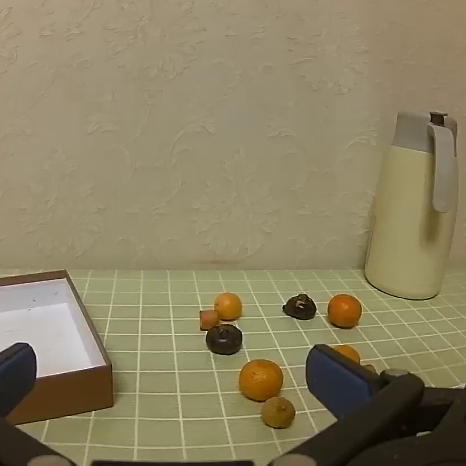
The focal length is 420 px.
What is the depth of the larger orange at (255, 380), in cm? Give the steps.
Actual size ~ 4.0 cm
Opposite edges: (238, 380), (283, 380)
Size in pixels = 283 - 238 = 45 px
Depth = focal length * actual size / size in pixels = 420 * 4.0 / 45 = 37.3 cm
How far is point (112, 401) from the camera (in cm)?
34.2
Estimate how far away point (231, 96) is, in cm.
57.3
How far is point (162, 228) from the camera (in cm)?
63.2
